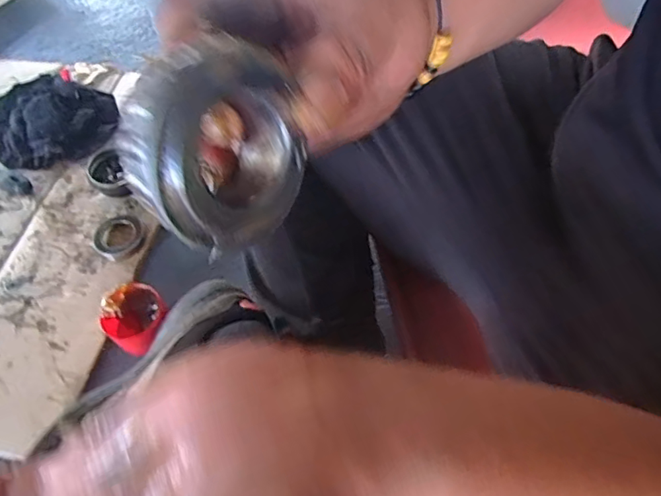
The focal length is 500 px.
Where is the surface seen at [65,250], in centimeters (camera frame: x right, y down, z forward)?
(-32.9, 0.4, 63.0)

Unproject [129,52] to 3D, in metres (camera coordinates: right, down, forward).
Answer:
(-0.340, -0.330, 0.855)

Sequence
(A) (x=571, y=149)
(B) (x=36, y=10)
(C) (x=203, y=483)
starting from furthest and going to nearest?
1. (B) (x=36, y=10)
2. (A) (x=571, y=149)
3. (C) (x=203, y=483)

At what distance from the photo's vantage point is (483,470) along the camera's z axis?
5.01 inches

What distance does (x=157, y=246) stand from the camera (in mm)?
642

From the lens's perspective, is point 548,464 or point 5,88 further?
point 5,88

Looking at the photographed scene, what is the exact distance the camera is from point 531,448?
0.14 meters

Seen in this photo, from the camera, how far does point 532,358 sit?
330 millimetres

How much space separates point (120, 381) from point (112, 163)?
12.94 inches

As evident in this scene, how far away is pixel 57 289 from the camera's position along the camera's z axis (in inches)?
23.68

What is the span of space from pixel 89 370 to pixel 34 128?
14.81 inches

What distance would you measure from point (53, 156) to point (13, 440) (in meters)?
0.38

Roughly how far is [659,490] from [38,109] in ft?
2.69

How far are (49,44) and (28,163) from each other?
0.966ft

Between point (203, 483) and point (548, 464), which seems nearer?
point (203, 483)

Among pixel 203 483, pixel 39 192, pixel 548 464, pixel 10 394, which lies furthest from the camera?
pixel 39 192

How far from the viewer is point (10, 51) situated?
86.7 centimetres

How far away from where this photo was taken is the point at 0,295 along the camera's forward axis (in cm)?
60.0

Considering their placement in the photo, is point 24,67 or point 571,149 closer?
point 571,149

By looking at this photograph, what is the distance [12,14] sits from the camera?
87.7 centimetres

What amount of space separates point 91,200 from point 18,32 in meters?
0.44

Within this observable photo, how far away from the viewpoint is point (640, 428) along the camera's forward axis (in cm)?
18.8

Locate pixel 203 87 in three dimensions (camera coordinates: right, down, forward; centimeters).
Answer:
(-3.0, -3.8, 12.0)
